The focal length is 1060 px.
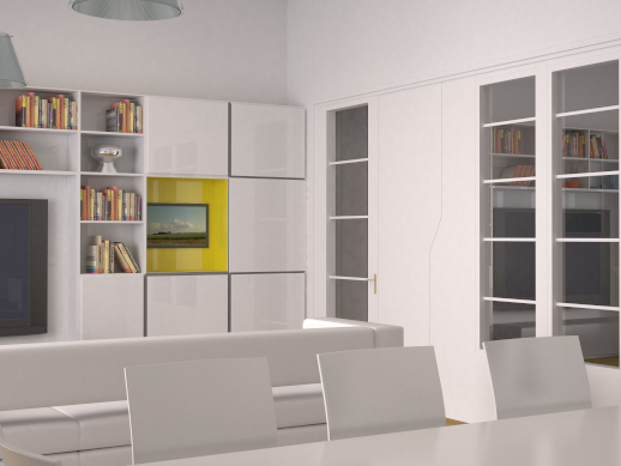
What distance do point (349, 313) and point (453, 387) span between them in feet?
7.09

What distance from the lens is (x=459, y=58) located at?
7541mm

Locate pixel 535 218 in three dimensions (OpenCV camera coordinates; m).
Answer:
(1.47, -0.09, 6.87)

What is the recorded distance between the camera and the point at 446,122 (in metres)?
7.68

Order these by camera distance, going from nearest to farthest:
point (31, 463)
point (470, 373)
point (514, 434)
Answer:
point (31, 463) < point (514, 434) < point (470, 373)

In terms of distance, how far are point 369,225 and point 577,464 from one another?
233 inches

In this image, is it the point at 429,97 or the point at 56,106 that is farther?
the point at 56,106

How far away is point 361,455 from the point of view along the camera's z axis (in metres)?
2.91

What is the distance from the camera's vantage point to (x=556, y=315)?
6.68 meters

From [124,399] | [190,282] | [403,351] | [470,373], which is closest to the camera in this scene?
[403,351]

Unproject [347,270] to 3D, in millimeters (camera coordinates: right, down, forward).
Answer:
(333, 335, 9605)

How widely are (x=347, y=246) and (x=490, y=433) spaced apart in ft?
21.1

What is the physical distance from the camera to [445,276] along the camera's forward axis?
25.3 ft

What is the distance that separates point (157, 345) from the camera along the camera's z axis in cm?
490

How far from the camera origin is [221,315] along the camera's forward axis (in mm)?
9192

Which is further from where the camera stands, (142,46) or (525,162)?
(142,46)

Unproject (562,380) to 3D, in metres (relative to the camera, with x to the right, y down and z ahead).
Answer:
(0.98, 0.57, 4.06)

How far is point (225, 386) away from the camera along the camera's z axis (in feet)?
11.3

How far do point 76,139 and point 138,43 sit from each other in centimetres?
111

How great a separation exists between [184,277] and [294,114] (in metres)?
1.76

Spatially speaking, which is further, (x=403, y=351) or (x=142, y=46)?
(x=142, y=46)

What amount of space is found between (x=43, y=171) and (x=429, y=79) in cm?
310

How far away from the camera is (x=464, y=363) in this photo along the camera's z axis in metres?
7.48
